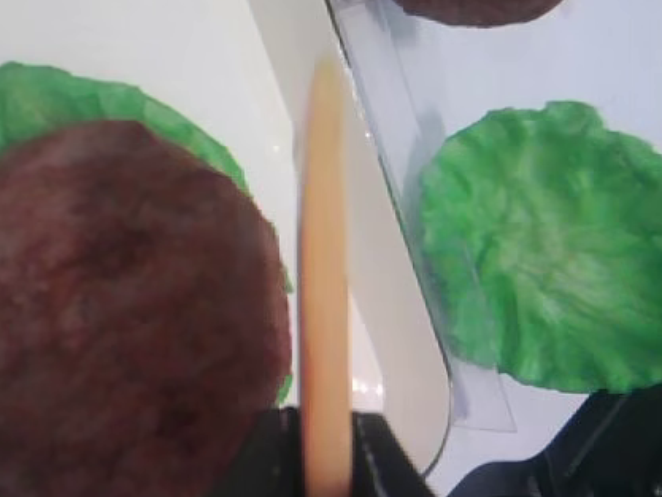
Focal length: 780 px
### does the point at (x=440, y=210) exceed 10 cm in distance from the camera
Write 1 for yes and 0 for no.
1

